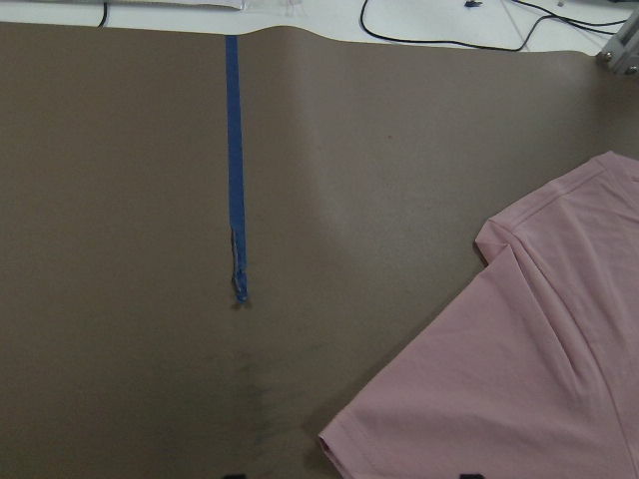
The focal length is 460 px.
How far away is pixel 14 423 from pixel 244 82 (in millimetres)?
275

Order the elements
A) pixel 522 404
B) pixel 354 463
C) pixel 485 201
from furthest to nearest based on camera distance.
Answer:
pixel 485 201 → pixel 522 404 → pixel 354 463

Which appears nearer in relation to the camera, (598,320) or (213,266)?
(213,266)

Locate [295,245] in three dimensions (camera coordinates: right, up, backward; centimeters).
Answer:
(-1.6, -0.2, -30.0)

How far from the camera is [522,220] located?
1.119 ft

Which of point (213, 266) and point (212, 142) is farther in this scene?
point (212, 142)

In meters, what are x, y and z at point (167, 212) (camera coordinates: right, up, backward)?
(-0.098, 0.019, -0.298)

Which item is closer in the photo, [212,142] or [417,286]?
[417,286]

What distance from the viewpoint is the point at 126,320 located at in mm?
258

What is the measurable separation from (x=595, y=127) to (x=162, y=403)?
413mm

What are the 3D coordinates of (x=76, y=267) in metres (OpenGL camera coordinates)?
(-0.141, -0.015, -0.269)

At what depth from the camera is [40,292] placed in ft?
0.847

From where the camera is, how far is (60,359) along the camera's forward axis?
242mm

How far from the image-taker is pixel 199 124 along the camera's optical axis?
0.341m

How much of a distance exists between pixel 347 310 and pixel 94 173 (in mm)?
188

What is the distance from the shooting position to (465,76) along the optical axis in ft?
1.381

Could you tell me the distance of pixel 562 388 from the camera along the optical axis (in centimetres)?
27.7

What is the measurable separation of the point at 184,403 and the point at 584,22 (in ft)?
2.613

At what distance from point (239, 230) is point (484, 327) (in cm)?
16.7

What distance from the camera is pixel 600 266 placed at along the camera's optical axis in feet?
1.083

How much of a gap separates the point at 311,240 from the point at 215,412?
0.392ft

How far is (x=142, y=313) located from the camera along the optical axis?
261 millimetres

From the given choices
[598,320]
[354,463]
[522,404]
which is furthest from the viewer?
[598,320]
